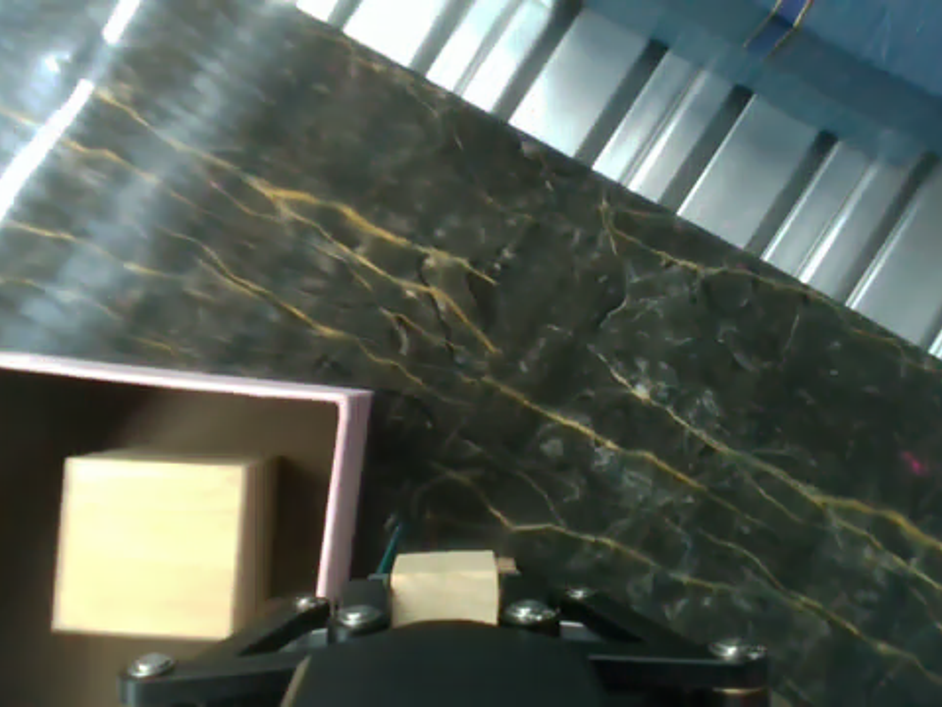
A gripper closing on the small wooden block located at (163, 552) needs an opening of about 7.2 cm.
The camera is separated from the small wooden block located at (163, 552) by 30.3 cm.
